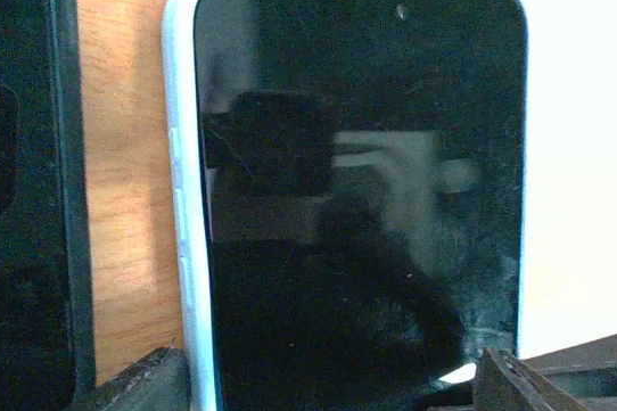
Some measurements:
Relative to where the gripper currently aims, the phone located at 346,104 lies three millimetres right and fifty-three millimetres up.
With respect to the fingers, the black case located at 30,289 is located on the left.
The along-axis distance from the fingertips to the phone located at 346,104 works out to twenty millimetres.
